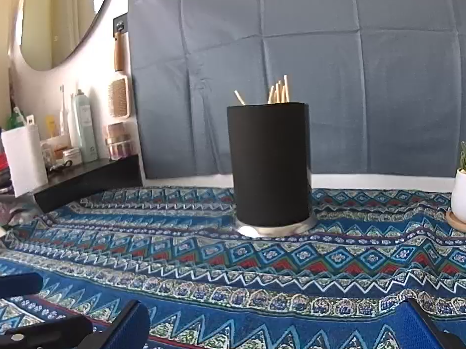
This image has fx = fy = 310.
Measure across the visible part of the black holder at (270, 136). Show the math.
Physical span ~ 9.7 cm
Opposite edges: (232, 172), (309, 166)
Apparent span = sqrt((309 - 232)**2 + (172 - 166)**2) = 77 px
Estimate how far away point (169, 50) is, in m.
0.649
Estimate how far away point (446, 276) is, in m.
0.260
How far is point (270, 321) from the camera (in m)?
0.231
